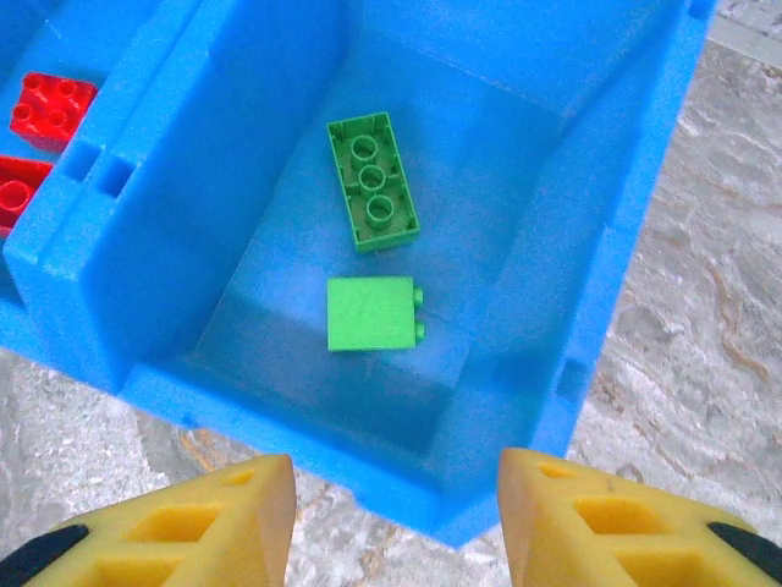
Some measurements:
Q: Were the green lego at (381, 210) swapped with the red lego at (53, 104), would the green lego at (381, 210) move toward the right side of the frame?
A: no
Q: A point further along the ray from the red lego at (53, 104) past the green lego at (381, 210) lies on which side of the green lego at (381, 210), right or left?
A: right
